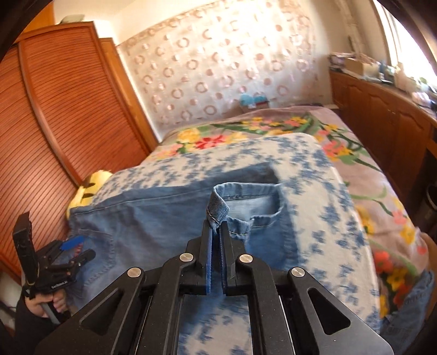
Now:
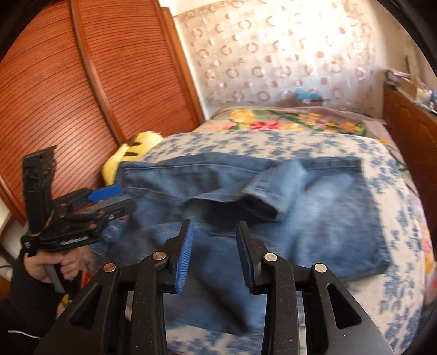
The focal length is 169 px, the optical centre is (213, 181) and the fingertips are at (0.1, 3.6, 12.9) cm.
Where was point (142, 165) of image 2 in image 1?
[85, 210]
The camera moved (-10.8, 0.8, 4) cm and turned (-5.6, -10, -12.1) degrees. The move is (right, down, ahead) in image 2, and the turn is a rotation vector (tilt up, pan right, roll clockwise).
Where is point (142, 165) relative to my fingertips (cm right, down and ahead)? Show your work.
In image 1: (85, 210)
Lens distortion: too large to triangulate
Depth ≈ 33.4 cm
Right of the camera ≈ -15.1 cm
Down from the camera ≈ -3.2 cm
From the fingertips = (right, down, depth) - fingertips = (-15.1, -3.2, 33.4) - (0.1, 3.6, 12.9) = (-15.2, -6.8, 20.5) cm
Between the fingers? no
